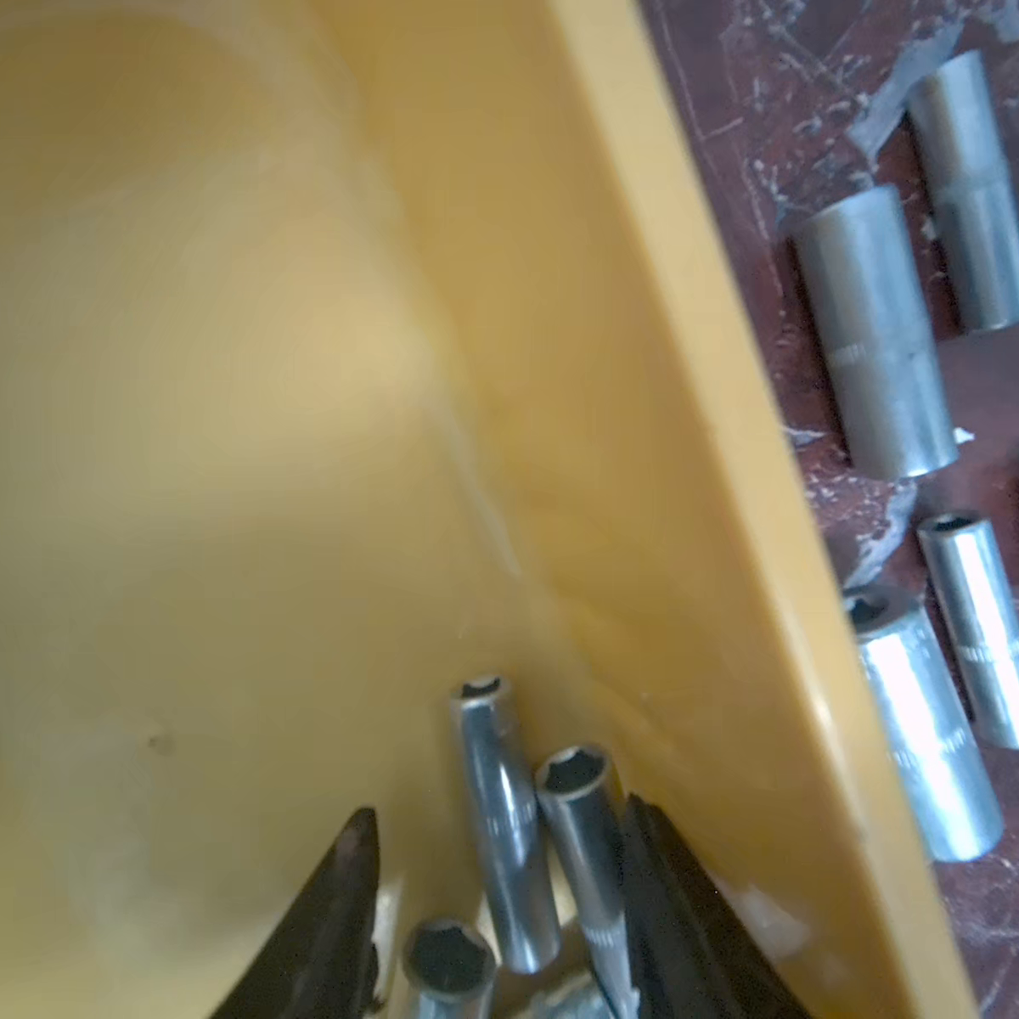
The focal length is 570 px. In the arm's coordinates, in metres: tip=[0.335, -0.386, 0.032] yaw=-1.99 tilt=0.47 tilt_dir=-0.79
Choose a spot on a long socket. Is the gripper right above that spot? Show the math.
Long socket: pixel (506, 825)
Spot straight below the gripper: (502, 830)
Error right in the image ≈ 0.001 m
Error up in the image ≈ 0.001 m
Image right, in the arm's axes = (cos(yaw), sin(yaw)) = (cos(-1.99), sin(-1.99)) = (-0.407, -0.913)
Image up, in the arm's axes = (-sin(yaw), cos(yaw)) = (0.913, -0.407)
Move = error right · image right + error up · image up = 0.001 · (-0.407, -0.913) + 0.001 · (0.913, -0.407) = (0.001, -0.001) m
New position = tip + move = (0.335, -0.386) + (0.001, -0.001) = (0.336, -0.387) m
Distance to move = √(0.001² + (-0.001)²) = 0.001 m
Lined up (within 0.02 m)? 0.001 < 0.02, so yes
